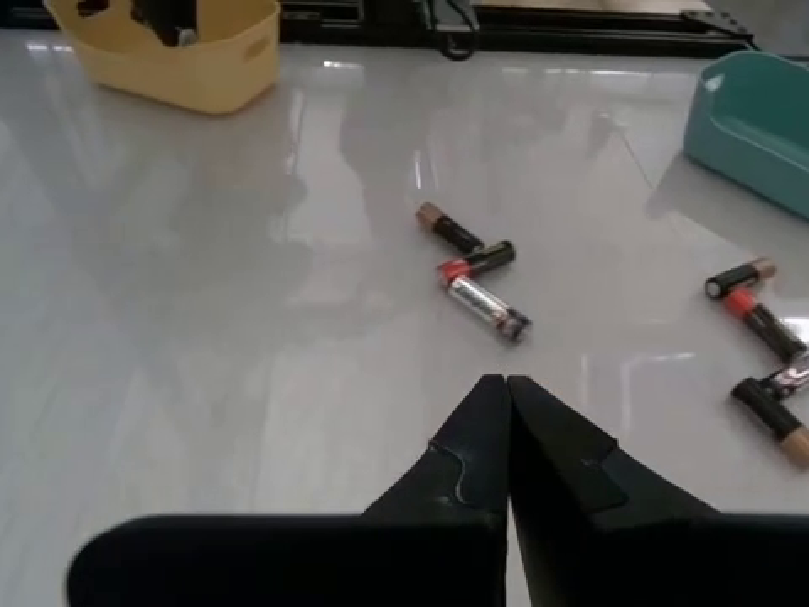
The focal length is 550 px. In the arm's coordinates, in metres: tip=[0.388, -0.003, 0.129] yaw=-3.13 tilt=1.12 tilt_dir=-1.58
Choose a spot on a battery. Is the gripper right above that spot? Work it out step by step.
Battery: pixel (509, 322)
Spot straight below the gripper: (457, 603)
Error right in the image ≈ 0.027 m
Error up in the image ≈ 0.133 m
Image right, in the arm's axes = (cos(yaw), sin(yaw)) = (cos(-3.13), sin(-3.13)) = (-1.000, -0.012)
Image up, in the arm's axes = (-sin(yaw), cos(yaw)) = (0.012, -1.000)
Move = error right × image right + error up × image up = 0.027 × (-1.000, -0.012) + 0.133 × (0.012, -1.000) = (-0.025, -0.133) m
New position = tip + move = (0.388, -0.003) + (-0.025, -0.133) = (0.363, -0.136) m
Length of the move = √((-0.025)² + (-0.133)²) = 0.135 m
Lined up (within 0.02 m)? 0.135 ≥ 0.02, so no
